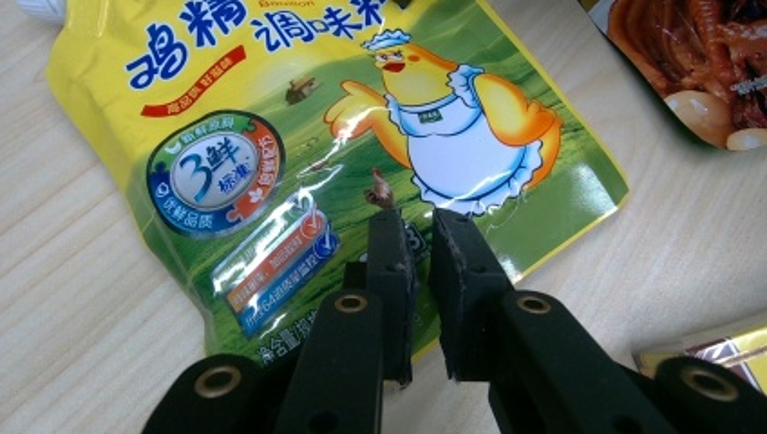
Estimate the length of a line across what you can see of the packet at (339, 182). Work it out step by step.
Actual size ~ 16.3 cm
Edge pixels: (116, 182), (623, 182)
Size in the image = 623 - 116 = 507 px
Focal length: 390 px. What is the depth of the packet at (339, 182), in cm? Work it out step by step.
Depth = focal length * actual size / size in the image = 390 * 16.3 / 507 = 12.5 cm
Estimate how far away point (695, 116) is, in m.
0.136
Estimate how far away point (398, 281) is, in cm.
7.3
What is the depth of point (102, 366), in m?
0.116
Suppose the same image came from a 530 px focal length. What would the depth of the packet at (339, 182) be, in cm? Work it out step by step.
Depth = focal length * actual size / size in the image = 530 * 16.3 / 507 = 17.0 cm
